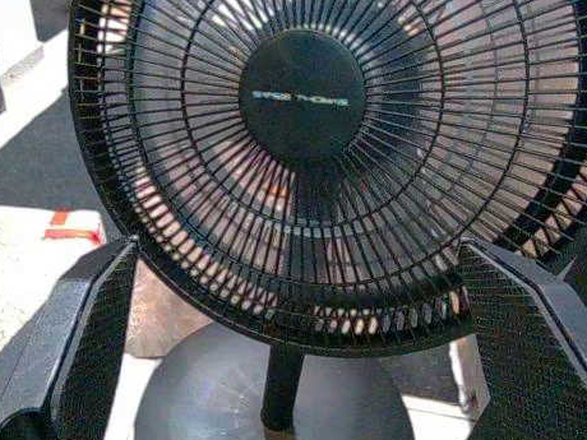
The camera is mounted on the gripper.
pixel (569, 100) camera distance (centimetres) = 28.0
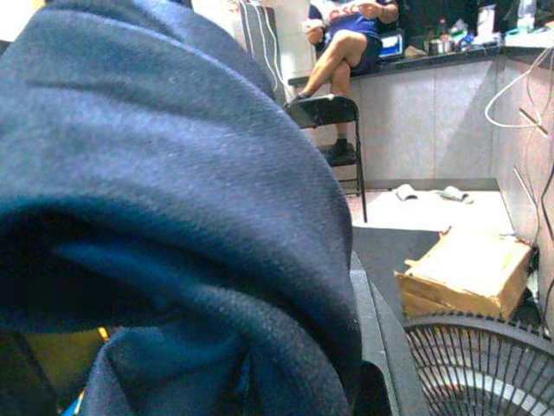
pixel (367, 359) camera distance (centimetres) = 6.8
